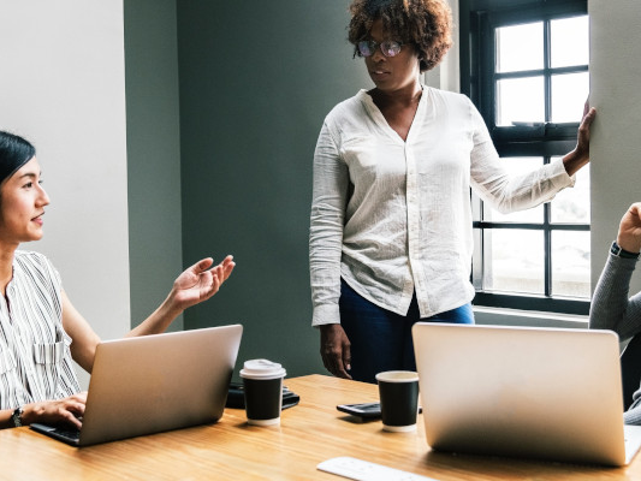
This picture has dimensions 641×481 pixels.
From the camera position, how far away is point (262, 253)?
13.3 ft

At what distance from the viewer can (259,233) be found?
4071 mm

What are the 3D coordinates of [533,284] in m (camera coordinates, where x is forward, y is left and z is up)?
(3.18, -0.82, -0.17)

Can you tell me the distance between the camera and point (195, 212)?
14.9 ft

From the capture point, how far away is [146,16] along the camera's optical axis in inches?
174

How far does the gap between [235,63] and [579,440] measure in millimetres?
3258

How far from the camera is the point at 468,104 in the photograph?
2.63m

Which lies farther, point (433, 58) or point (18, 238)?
point (433, 58)

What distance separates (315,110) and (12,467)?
8.51 ft

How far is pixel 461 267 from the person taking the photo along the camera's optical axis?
97.9 inches

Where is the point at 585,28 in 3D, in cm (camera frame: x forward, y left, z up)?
(295, -95, 76)

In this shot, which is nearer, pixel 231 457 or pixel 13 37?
pixel 231 457

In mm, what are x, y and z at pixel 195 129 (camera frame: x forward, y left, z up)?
(4493, 665, 593)

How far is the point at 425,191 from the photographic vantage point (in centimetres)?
246

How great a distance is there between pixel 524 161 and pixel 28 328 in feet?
6.31

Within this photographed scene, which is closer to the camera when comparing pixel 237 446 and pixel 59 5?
pixel 237 446

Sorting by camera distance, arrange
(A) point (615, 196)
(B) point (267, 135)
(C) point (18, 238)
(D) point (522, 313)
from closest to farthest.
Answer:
(C) point (18, 238), (A) point (615, 196), (D) point (522, 313), (B) point (267, 135)

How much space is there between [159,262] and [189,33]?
4.05 feet

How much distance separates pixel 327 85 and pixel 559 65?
1044 mm

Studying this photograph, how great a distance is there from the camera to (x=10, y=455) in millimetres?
1409

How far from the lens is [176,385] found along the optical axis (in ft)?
5.01

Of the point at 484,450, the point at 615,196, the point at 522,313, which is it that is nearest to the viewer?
the point at 484,450

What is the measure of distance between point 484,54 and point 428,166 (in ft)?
3.23
